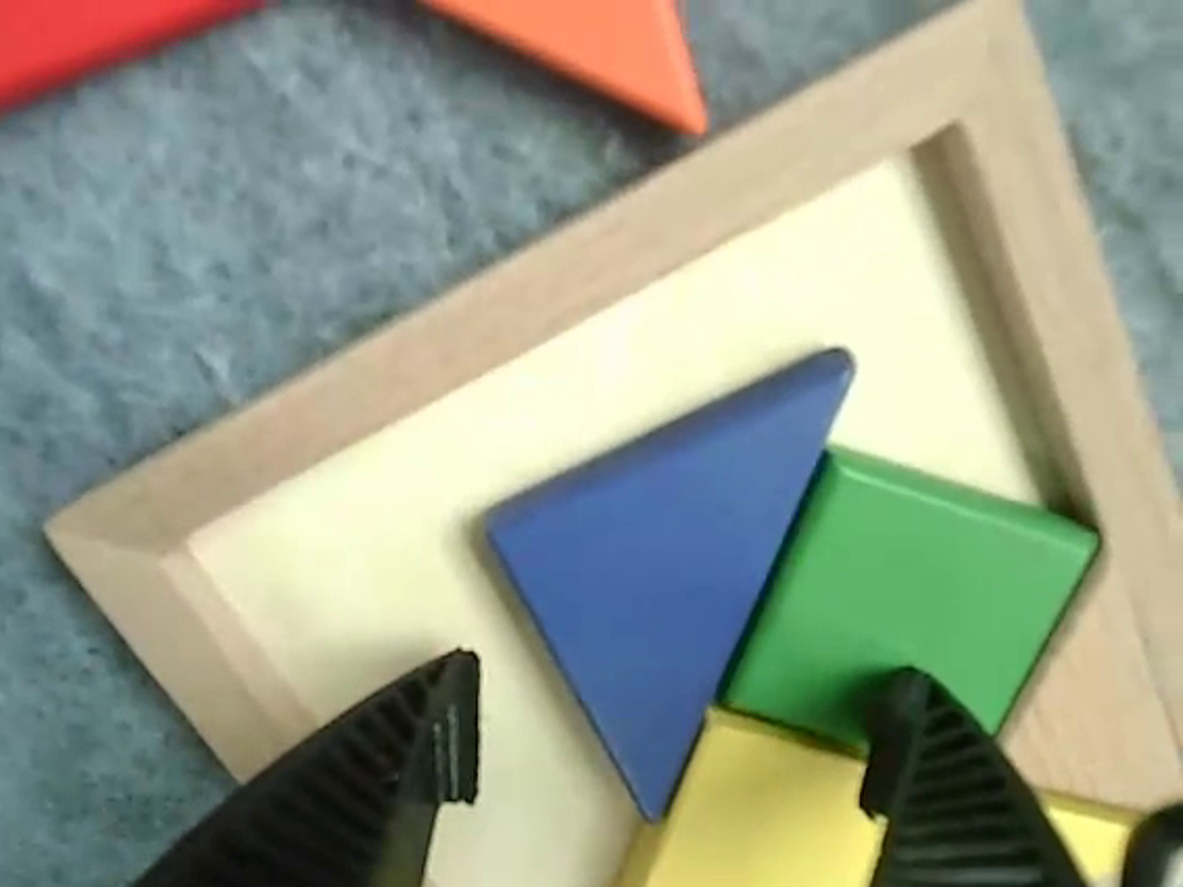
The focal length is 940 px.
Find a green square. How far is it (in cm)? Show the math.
Pixel: (912, 597)
Edges: (847, 751), (968, 489)
Size in pixels = sqrt((968 - 847)^2 + (751 - 489)^2) = 289 px
True size ≈ 3.7 cm
Depth = focal length * true size / size in pixels = 940 * 3.7 / 289 = 12.0 cm
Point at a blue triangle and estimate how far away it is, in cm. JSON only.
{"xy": [674, 556], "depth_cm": 11.2}
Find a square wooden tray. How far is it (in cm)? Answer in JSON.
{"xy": [537, 274], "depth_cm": 10.0}
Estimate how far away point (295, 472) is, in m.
0.11
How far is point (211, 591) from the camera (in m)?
0.12
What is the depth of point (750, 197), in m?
0.10
